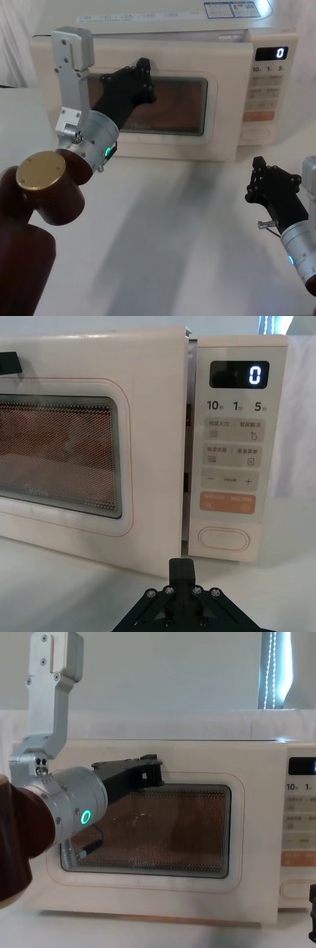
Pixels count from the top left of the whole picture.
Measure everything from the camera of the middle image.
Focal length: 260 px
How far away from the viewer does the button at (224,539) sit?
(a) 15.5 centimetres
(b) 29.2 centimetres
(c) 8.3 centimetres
(b)

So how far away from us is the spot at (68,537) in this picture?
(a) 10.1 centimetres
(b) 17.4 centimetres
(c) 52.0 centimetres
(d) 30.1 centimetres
(d)

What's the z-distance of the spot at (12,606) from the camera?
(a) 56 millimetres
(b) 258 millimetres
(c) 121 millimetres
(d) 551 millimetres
(b)

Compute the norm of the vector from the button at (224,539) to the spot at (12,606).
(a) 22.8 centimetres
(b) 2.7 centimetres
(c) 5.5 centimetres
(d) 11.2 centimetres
(a)

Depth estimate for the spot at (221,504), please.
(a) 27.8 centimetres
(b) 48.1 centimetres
(a)

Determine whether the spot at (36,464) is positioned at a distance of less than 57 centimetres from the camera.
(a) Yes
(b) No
(a)

